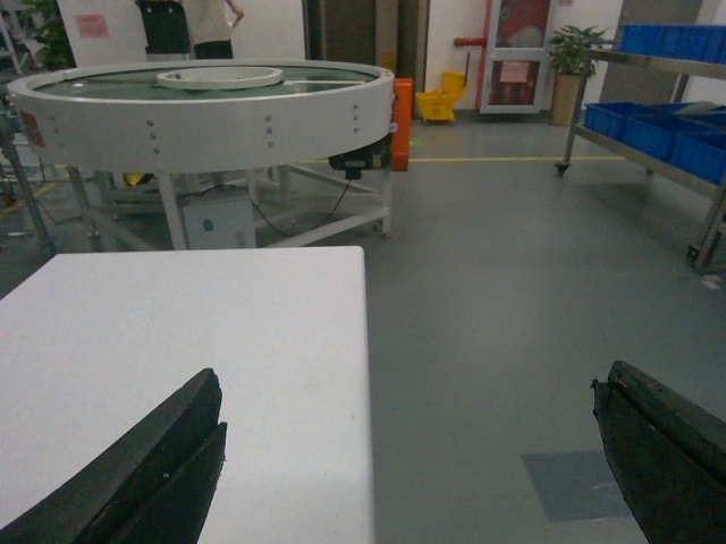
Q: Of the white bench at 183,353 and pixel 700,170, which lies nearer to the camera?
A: the white bench at 183,353
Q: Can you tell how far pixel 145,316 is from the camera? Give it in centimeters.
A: 57 centimeters
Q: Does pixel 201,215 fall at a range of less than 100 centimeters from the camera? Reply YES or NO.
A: NO
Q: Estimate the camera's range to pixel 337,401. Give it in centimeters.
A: 44 centimeters
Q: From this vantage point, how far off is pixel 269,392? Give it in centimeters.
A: 45 centimeters
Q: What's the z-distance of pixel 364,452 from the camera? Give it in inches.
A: 15 inches
